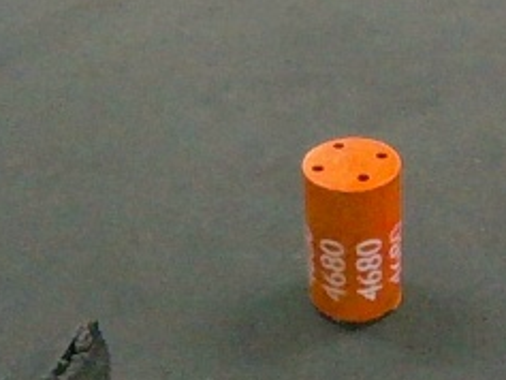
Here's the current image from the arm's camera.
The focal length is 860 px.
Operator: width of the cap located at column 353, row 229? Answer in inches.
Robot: I'd estimate 1.7 inches.
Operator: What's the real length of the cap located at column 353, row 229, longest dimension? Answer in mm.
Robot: It's about 87 millimetres long.
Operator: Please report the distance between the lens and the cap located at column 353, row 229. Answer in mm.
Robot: Around 376 millimetres.
